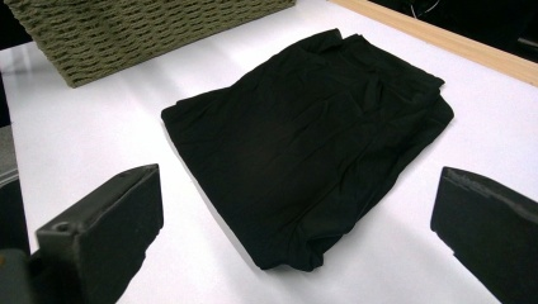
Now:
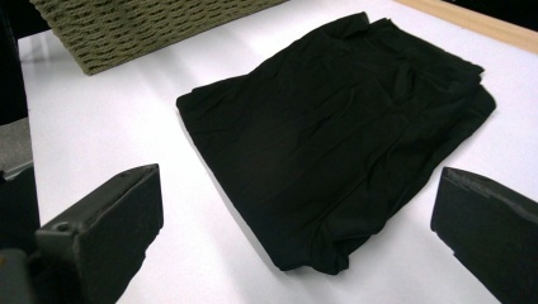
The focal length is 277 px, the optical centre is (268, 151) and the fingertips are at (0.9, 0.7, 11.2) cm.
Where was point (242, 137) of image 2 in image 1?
[224, 147]
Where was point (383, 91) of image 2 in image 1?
[355, 103]
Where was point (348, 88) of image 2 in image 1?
[322, 99]
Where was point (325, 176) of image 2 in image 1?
[301, 182]
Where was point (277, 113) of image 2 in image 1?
[257, 124]
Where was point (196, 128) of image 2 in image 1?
[180, 139]
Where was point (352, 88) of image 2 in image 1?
[326, 99]
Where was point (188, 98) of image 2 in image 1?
[172, 110]
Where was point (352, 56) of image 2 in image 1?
[326, 69]
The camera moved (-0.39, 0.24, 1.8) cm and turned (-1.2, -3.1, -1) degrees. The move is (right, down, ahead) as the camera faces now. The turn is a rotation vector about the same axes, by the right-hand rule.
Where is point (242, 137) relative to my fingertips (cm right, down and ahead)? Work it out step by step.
Same point in image 1: (224, 147)
Lens distortion: small
Corrected for the turn = (224, 147) rotated by (1.2, 3.1, 1) degrees = (239, 141)
Parallax in y = 141 − 137 = 4 px, too small to triangulate
Depth ≈ 24.8 cm
Right of the camera = (x − centre x) × depth / focal length = (242 − 268) × 24.8 / 277 = -2.3 cm
Down from the camera = (y − centre y) × depth / focal length = (137 − 151) × 24.8 / 277 = -1.3 cm
Offset = (right, down, depth) − fingertips = (-2.3, -1.3, 24.8) − (0.9, 0.7, 11.2) = (-3.2, -2.0, 13.6) cm
Would closing now pinch that exact spot? no
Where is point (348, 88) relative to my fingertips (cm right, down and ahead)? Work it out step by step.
Same point in image 1: (322, 99)
Lens distortion: small
Corrected for the turn = (322, 99) rotated by (1.2, 3.1, 1) degrees = (339, 93)
Parallax in x = 339 − 348 = -9 px, too small to triangulate
Depth ≈ 27.0 cm
Right of the camera ≈ 7.8 cm
Down from the camera ≈ -6.3 cm
Offset = (right, down, depth) − fingertips = (7.8, -6.3, 27.0) − (0.9, 0.7, 11.2) = (6.9, -7.0, 15.8) cm
Would closing now pinch that exact spot? no
